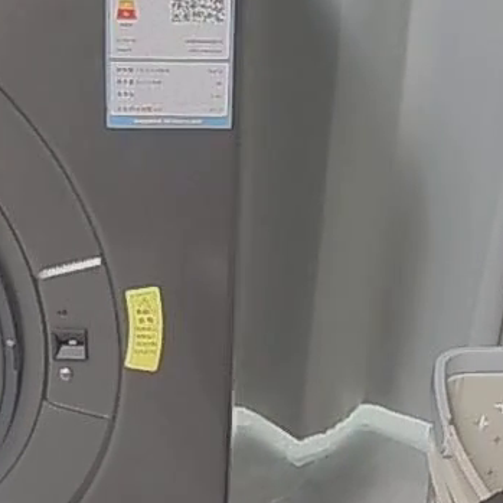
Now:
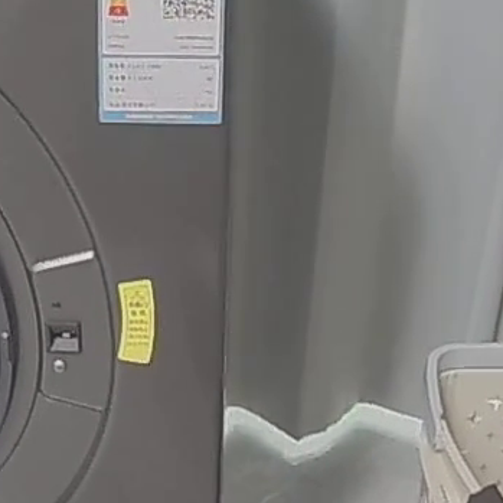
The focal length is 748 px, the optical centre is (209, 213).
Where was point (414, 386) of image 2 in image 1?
[421, 391]
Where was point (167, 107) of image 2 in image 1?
[176, 111]
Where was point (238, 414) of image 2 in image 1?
[243, 416]
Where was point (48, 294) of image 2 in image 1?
[54, 301]
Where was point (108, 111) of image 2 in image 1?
[116, 116]
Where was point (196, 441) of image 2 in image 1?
[203, 449]
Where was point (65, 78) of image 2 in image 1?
[71, 82]
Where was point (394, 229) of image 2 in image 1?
[398, 232]
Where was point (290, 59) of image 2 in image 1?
[294, 61]
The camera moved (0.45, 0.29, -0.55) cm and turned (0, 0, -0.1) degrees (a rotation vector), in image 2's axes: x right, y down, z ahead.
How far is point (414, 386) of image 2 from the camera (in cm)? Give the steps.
Same point in image 1: (421, 391)
Lens distortion: too large to triangulate
Estimated depth ≈ 113.9 cm
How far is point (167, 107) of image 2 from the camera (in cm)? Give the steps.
Same point in image 1: (176, 111)
Lens distortion: small
Without the rotation = (176, 111) rotated by (0, 0, 0.1) degrees = (176, 111)
Disparity in x = 176 - 167 = 9 px, too small to triangulate
Estimated depth ≈ 40.7 cm
